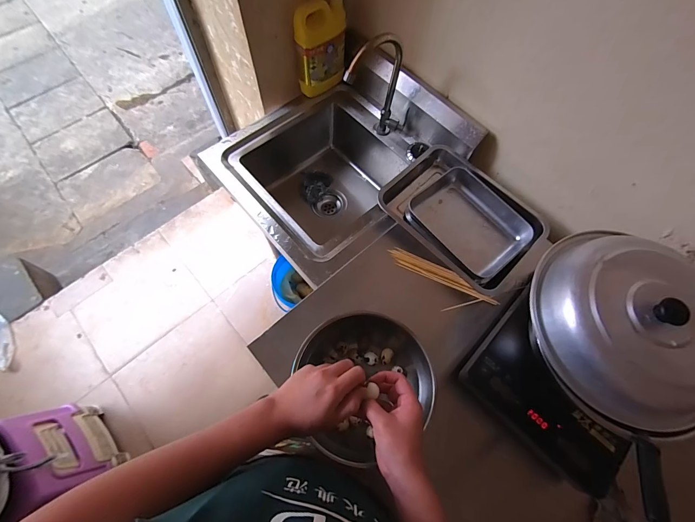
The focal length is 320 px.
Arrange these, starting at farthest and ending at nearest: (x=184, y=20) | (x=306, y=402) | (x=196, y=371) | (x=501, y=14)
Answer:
(x=196, y=371), (x=184, y=20), (x=501, y=14), (x=306, y=402)

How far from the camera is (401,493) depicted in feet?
1.26

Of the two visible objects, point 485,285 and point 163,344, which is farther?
point 163,344

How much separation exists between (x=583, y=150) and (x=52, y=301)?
2.11 metres

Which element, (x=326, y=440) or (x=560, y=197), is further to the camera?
(x=560, y=197)

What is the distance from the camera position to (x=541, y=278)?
543mm

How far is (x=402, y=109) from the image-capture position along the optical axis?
924 millimetres

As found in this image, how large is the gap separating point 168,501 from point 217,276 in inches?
54.25

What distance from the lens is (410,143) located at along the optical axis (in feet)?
3.04

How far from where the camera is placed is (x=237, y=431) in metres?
0.38

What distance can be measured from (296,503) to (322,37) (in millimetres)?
955

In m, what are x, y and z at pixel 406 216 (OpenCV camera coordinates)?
(0.146, -0.111, 0.784)

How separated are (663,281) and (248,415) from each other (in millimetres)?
619

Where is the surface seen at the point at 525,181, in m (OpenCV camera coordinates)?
(0.447, -0.200, 0.791)

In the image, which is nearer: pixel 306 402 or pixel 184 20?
pixel 306 402

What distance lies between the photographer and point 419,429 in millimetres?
422

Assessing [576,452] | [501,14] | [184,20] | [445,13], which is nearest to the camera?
[576,452]

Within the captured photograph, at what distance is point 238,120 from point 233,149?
1.304ft

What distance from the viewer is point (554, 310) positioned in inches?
19.67

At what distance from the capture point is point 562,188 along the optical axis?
72.7 cm

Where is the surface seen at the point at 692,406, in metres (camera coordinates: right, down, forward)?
(0.496, 0.209, 0.454)

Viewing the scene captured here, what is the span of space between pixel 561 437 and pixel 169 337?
149.6 centimetres

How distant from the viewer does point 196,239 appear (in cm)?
168.0
